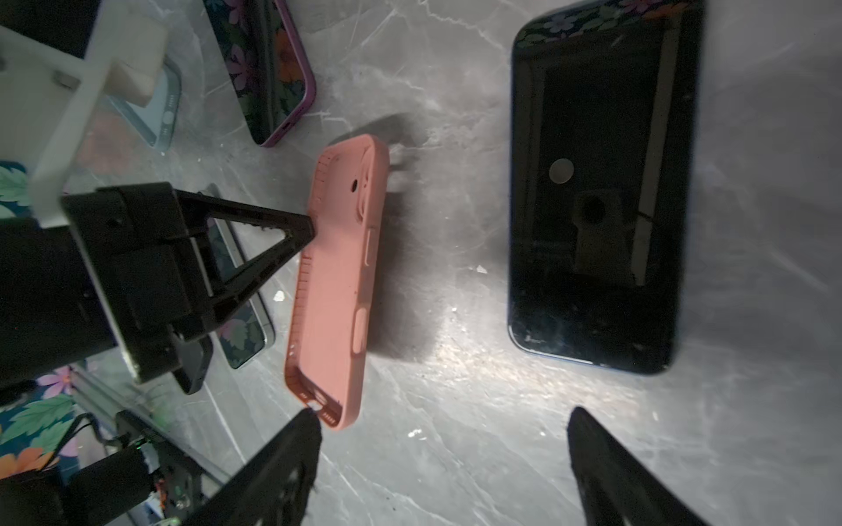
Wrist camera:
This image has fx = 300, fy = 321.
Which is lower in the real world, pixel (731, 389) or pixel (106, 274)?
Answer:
It's pixel (731, 389).
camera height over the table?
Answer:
It's 15.9 cm up.
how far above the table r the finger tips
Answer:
The tips are 8.0 cm up.
